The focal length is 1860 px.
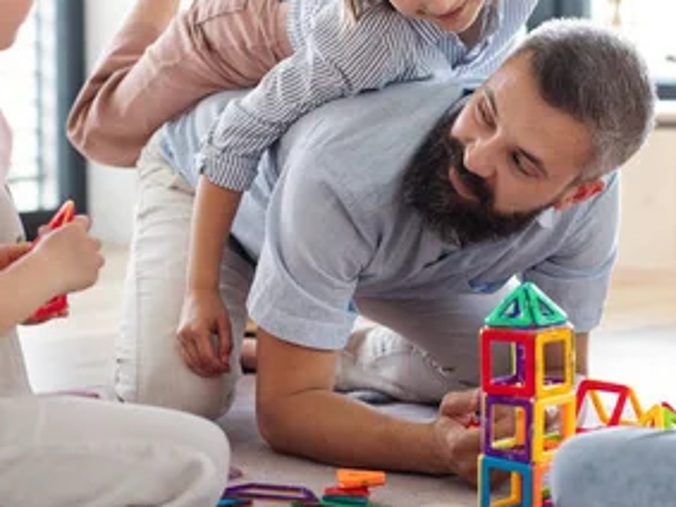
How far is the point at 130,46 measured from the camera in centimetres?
291

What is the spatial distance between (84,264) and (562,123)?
49cm

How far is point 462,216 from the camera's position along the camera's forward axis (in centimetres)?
204

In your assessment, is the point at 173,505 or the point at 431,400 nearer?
the point at 173,505

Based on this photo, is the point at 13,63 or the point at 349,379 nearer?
the point at 349,379

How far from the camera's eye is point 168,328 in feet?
8.14

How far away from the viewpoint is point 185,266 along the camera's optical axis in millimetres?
2546

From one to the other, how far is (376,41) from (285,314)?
33cm

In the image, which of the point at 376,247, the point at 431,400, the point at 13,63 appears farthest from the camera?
the point at 13,63

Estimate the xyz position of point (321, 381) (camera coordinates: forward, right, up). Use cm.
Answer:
(215, -2, -15)

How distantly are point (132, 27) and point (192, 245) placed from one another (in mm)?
715

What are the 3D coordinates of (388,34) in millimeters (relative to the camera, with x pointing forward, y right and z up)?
(2139, 58, 252)

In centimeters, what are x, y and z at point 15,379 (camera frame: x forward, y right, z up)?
(185, -32, -12)

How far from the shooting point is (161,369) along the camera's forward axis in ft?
8.01

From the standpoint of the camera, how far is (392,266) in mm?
2179

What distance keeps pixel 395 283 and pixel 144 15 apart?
855 millimetres

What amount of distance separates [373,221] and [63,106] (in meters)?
2.86

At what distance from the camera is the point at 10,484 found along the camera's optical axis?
5.70 ft

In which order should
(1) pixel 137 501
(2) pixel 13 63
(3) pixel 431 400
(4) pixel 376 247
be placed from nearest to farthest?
(1) pixel 137 501
(4) pixel 376 247
(3) pixel 431 400
(2) pixel 13 63

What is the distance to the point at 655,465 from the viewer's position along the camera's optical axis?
1.63 meters

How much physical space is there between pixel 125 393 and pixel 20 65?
2.40 metres

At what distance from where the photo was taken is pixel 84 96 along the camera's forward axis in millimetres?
2894
